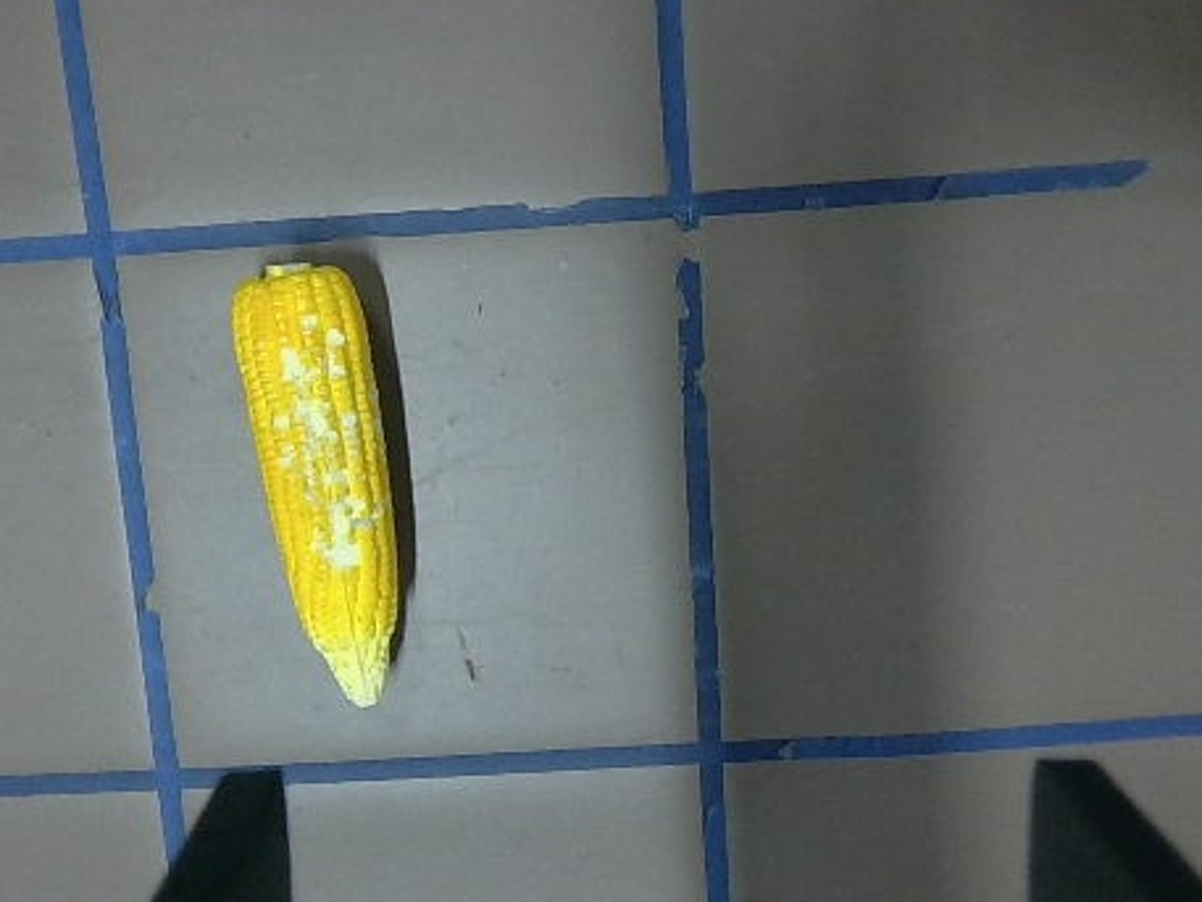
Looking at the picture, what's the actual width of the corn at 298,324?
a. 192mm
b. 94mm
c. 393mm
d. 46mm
d. 46mm
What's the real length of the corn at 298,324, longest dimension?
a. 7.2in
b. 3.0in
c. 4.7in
a. 7.2in
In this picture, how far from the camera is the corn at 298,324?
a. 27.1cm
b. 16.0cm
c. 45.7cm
c. 45.7cm
